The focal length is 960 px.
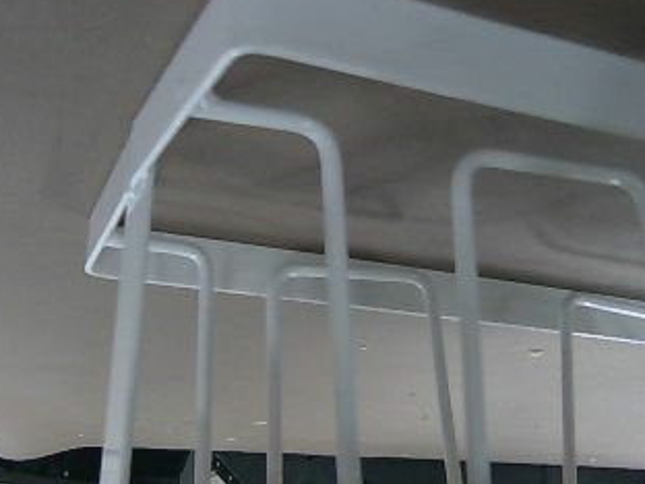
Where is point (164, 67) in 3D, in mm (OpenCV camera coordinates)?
(-28, -31, 169)

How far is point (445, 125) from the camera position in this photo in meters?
0.185

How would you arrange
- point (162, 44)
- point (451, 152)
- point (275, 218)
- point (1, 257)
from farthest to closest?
1. point (1, 257)
2. point (275, 218)
3. point (451, 152)
4. point (162, 44)

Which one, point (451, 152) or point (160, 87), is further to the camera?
point (451, 152)

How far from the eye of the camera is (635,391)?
0.473 m

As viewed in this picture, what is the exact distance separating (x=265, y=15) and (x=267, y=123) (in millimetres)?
43

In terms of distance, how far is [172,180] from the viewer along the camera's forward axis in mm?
219

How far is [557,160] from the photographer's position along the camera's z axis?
0.652 feet

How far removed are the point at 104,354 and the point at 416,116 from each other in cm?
26.2

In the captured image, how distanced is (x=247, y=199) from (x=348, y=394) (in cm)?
5.6

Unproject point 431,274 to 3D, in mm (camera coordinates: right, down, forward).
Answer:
(32, 9, 281)

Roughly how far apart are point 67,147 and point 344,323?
0.069 meters

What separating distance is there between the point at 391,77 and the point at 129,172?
0.236 ft

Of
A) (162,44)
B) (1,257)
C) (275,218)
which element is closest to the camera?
(162,44)

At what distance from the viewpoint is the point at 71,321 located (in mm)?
353

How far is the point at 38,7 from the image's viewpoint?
0.152m

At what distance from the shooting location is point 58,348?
0.402 metres

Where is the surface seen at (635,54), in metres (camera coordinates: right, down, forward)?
(0.053, -0.032, 0.160)

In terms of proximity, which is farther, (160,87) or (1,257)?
(1,257)

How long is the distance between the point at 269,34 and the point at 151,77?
0.043 metres

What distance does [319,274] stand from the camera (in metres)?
0.270

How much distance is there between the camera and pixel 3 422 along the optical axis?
0.623 metres
